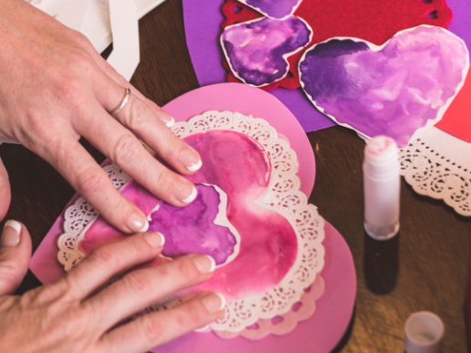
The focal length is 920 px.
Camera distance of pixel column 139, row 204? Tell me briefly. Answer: 20.7 inches, roughly.
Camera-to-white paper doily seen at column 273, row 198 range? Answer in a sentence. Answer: Its depth is about 20.0 inches.
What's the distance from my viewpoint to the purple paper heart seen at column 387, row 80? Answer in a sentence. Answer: It's about 20.9 inches away.
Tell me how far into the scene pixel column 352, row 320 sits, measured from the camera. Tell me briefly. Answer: Looks like 18.3 inches.
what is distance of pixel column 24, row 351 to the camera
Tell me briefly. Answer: Close to 17.9 inches.
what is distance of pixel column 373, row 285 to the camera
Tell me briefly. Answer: Depth: 18.6 inches.
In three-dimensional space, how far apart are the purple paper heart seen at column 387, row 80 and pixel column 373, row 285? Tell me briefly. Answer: About 4.9 inches apart.
